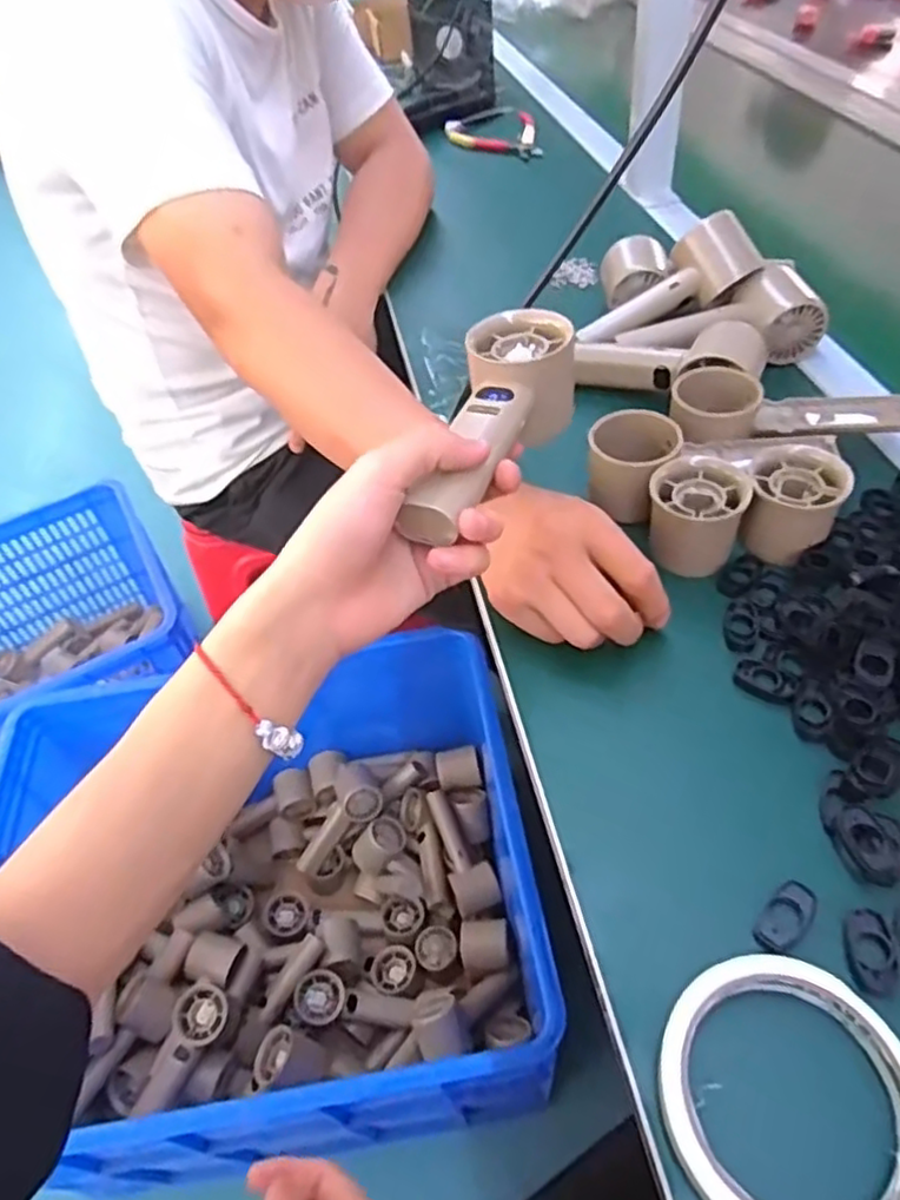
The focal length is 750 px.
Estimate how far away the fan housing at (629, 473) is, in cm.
48.4
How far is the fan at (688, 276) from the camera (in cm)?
60.4
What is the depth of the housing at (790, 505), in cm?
46.1
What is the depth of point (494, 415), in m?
0.358
